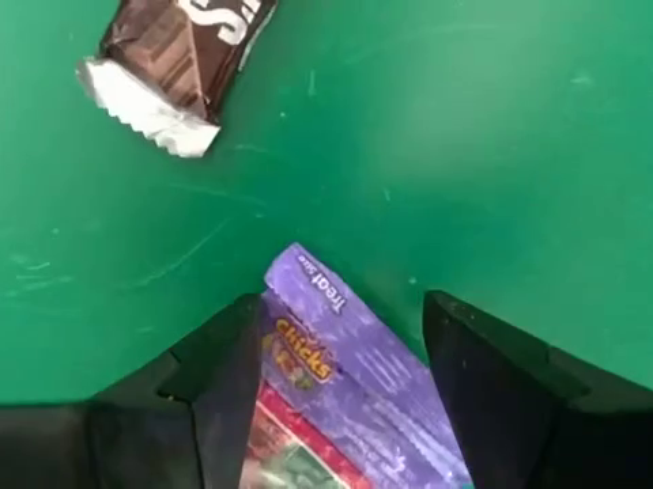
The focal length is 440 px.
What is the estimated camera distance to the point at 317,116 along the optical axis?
0.336 ft

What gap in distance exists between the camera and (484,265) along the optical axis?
115mm

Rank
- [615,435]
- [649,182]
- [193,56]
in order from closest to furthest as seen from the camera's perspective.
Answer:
[615,435] < [193,56] < [649,182]

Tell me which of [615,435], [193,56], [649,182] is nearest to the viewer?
[615,435]

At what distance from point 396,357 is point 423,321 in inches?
0.45

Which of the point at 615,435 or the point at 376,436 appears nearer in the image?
the point at 615,435

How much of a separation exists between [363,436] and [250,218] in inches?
2.42

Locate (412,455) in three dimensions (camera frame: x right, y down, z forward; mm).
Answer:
(22, 53, 113)

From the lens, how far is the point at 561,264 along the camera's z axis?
0.116 metres

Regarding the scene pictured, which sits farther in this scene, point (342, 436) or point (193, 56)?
point (342, 436)

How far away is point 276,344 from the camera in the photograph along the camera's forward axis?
0.109m

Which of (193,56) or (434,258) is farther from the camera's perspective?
(434,258)

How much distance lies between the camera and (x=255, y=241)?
11.0 cm

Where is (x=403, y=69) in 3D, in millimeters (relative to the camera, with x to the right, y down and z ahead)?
(17, -39, 101)

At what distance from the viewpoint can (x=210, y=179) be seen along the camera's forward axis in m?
0.105

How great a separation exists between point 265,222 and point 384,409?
0.180 ft

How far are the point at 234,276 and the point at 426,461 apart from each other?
0.221ft

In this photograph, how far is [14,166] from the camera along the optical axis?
0.102 metres

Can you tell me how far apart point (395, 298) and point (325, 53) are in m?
0.062

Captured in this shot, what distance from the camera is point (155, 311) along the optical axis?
114 mm

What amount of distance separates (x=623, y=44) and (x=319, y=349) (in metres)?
0.098

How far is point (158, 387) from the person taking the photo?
6.0cm

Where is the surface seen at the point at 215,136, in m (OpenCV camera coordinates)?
(-0.026, -0.025, 0.102)
